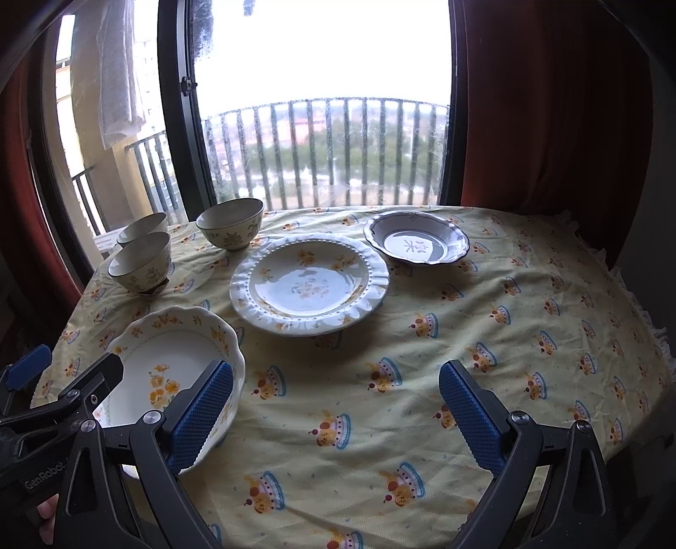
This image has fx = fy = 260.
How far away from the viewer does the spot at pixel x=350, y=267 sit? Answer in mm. Approx. 372 mm
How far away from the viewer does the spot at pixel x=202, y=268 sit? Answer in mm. Approx. 412 mm
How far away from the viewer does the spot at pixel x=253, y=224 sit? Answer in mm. Approx. 406 mm
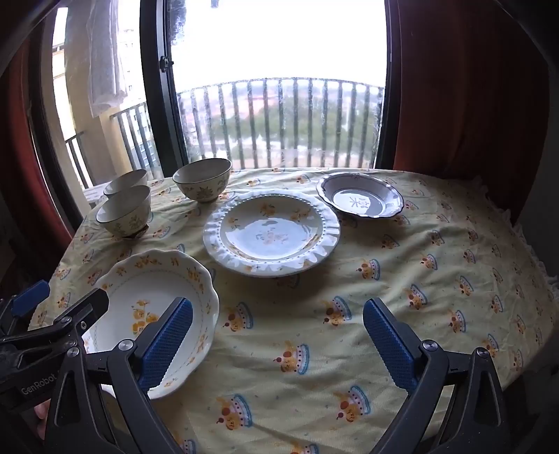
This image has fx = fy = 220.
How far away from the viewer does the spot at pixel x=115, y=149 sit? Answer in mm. Approx. 1841 mm
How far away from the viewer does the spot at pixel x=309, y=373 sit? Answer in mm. Approx. 190 mm
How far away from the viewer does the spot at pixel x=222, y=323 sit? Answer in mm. Approx. 239 mm
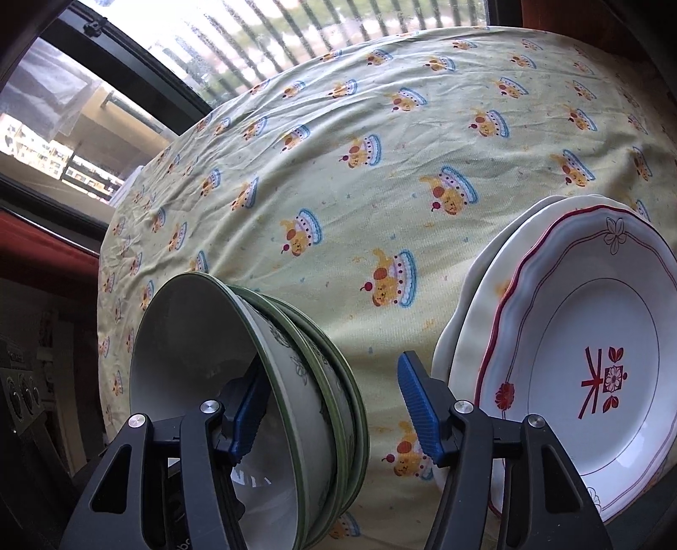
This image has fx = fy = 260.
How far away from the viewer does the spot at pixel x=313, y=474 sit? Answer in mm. Approx. 61 mm
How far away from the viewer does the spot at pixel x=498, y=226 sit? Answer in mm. Approx. 145 mm
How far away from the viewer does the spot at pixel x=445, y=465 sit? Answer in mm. Approx. 62 mm
